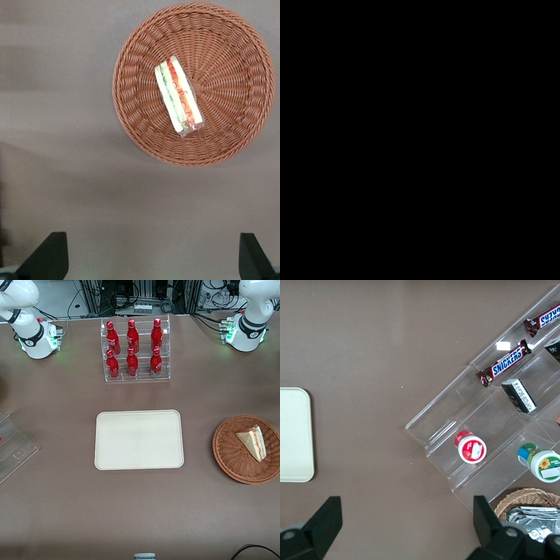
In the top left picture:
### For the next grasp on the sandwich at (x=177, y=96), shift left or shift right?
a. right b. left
a.

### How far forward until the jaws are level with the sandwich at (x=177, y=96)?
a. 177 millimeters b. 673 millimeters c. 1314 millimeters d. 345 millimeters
d.

